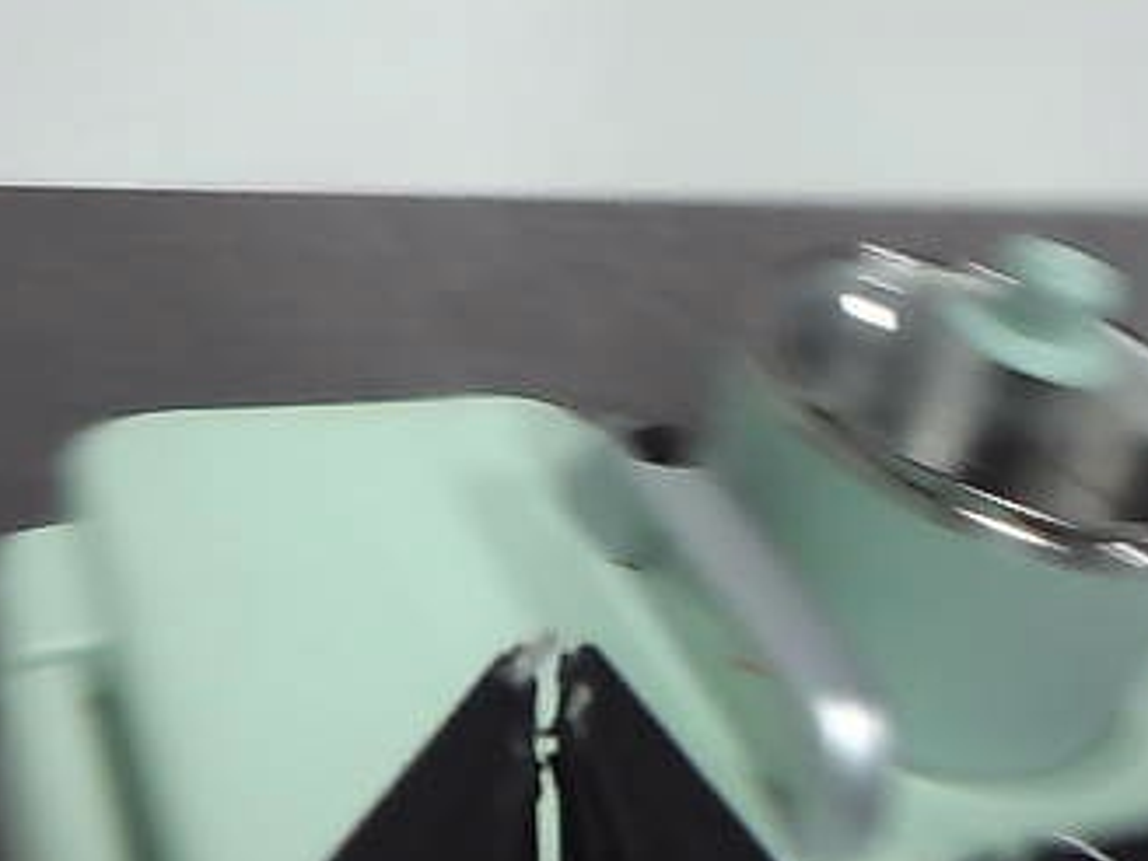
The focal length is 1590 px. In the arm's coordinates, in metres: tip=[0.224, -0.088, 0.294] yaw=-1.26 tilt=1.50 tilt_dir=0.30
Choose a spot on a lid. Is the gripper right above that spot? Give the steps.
Lid: pixel (992, 390)
Spot straight below the gripper: below the picture
Gap right in the picture: about 0.151 m
Gap up in the picture: about 0.319 m
Picture right, in the arm's axes = (cos(yaw), sin(yaw)) = (cos(-1.26), sin(-1.26)) = (0.306, -0.952)
Picture up, in the arm's axes = (-sin(yaw), cos(yaw)) = (0.952, 0.306)
Move = gap right * picture right + gap up * picture up = 0.151 * (0.306, -0.952) + 0.319 * (0.952, 0.306) = (0.350, -0.046) m
New position = tip + move = (0.224, -0.088) + (0.350, -0.046) = (0.574, -0.134) m
Length of the move = sqrt(0.350^2 + (-0.046)^2) = 0.353 m
Lined up (within 0.02 m)? 0.353 >= 0.02, so no
